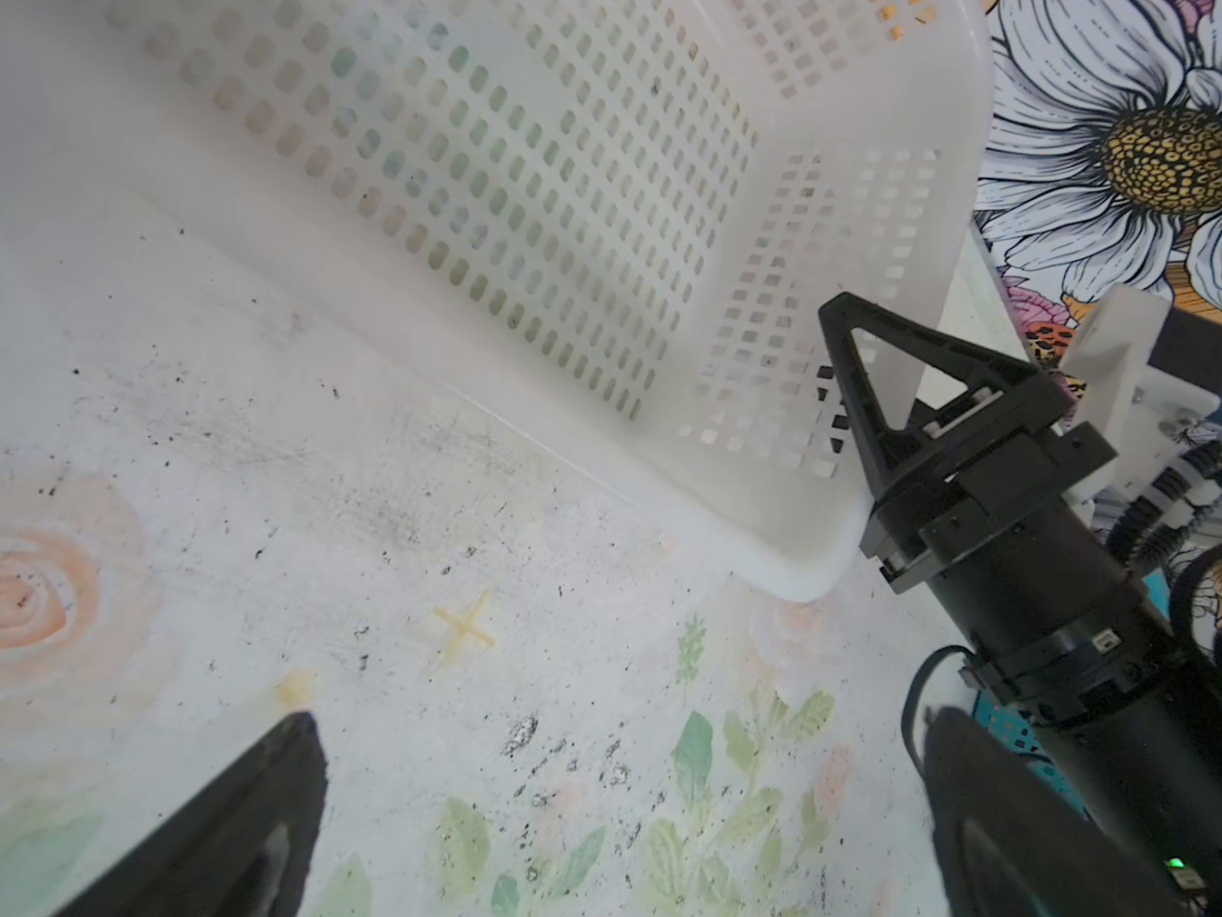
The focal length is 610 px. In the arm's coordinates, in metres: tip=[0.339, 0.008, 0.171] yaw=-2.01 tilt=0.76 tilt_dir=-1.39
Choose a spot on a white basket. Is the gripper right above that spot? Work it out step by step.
White basket: pixel (568, 119)
Where the gripper would land: (344, 535)
Offset right in the image ≈ 0.093 m
Offset up in the image ≈ 0.155 m
Image right, in the arm's axes = (cos(yaw), sin(yaw)) = (cos(-2.01), sin(-2.01)) = (-0.425, -0.905)
Image up, in the arm's axes = (-sin(yaw), cos(yaw)) = (0.905, -0.425)
Move = offset right · image right + offset up · image up = 0.093 · (-0.425, -0.905) + 0.155 · (0.905, -0.425) = (0.101, -0.150) m
New position = tip + move = (0.339, 0.008) + (0.101, -0.150) = (0.440, -0.142) m
Distance to move = √(0.101² + (-0.150)²) = 0.181 m
Lined up (within 0.02 m)? 0.181 ≥ 0.02, so no
